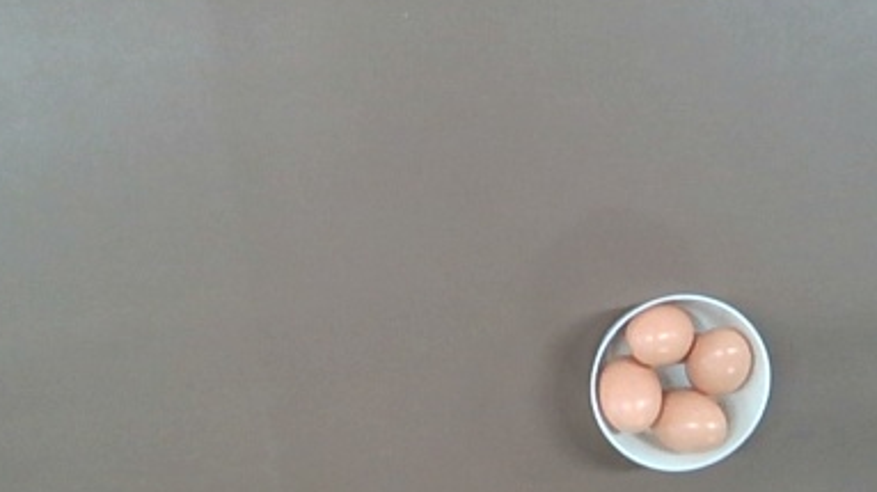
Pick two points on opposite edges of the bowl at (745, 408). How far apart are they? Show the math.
True span ≈ 11.6 cm
Edge pixels: (681, 294), (681, 470)
Span in the image = 470 - 294 = 176 px
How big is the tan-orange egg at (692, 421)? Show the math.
True span ≈ 4.2 cm
Edge pixels: (658, 421), (724, 421)
Span in the image = 724 - 658 = 66 px
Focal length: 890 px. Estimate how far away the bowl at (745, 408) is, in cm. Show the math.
Depth = focal length × true span / span in the image = 890 × 11.6 / 176 = 58.7 cm
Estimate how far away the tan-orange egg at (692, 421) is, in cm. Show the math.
Depth = focal length × true span / span in the image = 890 × 4.2 / 66 = 56.6 cm
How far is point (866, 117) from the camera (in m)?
0.594
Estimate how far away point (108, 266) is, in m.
0.596
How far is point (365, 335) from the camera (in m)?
0.609
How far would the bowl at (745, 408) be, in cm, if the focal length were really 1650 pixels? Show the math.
Depth = focal length × true span / span in the image = 1650 × 11.6 / 176 = 108.8 cm
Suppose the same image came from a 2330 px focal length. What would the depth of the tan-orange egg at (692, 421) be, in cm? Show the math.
Depth = focal length × true span / span in the image = 2330 × 4.2 / 66 = 148.3 cm
